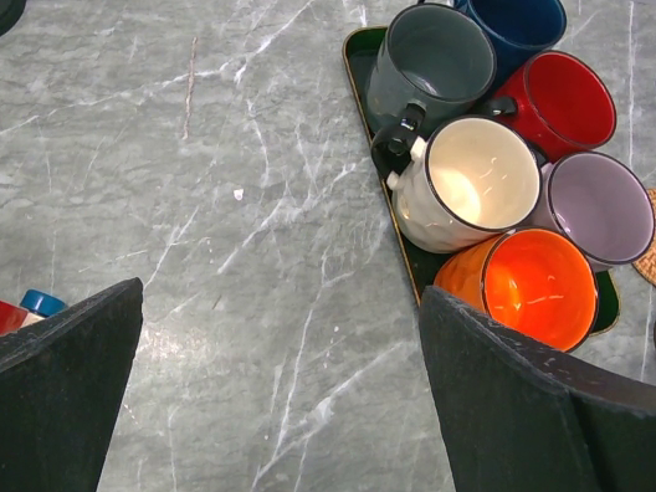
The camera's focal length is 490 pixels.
| the red cup @ (555, 102) z-depth | 16 inches |
| the red cup @ (555, 102) width, estimated | 4 inches |
| Distance (the orange cup @ (528, 277), the black tray @ (359, 50)) | 10 inches |
| d(the red cup @ (555, 102), the mauve cup @ (594, 201)) | 4 inches |
